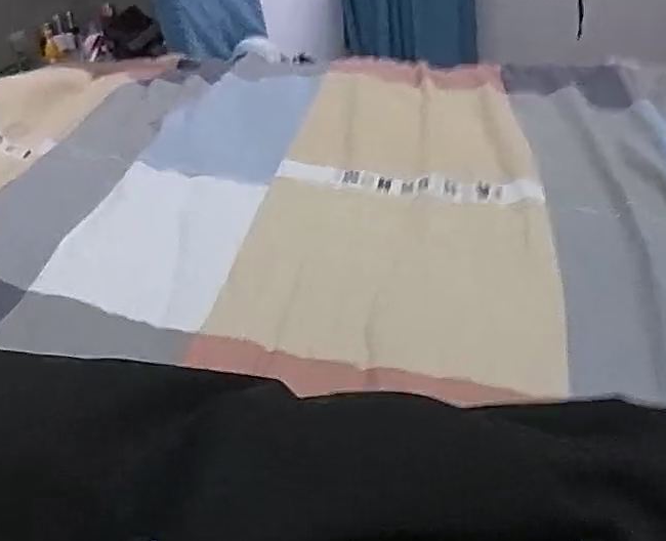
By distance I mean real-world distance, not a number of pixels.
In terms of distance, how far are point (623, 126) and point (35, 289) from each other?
558 millimetres

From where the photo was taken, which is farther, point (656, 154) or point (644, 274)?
point (656, 154)

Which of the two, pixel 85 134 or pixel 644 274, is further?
pixel 85 134

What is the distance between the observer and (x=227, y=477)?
0.122m

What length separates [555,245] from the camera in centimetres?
43.0

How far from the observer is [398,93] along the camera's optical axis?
0.679 m

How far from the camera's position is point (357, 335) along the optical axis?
38.3 cm

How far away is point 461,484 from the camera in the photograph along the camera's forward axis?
11.2 cm

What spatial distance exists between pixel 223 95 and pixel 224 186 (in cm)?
21.4

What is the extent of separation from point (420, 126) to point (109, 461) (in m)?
0.533

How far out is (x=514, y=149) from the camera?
0.555 meters

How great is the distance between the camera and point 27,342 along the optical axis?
16.02 inches

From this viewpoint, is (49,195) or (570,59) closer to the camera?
(49,195)

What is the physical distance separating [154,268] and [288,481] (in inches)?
14.61

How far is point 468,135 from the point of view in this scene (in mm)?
583

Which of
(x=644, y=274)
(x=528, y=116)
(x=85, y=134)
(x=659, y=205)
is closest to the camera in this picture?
(x=644, y=274)

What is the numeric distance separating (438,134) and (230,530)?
0.525 m

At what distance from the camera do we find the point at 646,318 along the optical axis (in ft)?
1.170

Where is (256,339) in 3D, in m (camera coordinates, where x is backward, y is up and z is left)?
(-0.391, -0.043, 0.048)

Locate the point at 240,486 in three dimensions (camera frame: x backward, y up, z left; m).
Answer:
(-0.119, -0.042, 0.019)

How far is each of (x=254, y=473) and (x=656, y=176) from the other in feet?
1.580

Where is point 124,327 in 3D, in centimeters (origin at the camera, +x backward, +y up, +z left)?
(-41.3, -3.6, 14.2)

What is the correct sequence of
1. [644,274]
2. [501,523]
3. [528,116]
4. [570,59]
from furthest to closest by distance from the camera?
[570,59] > [528,116] > [644,274] > [501,523]
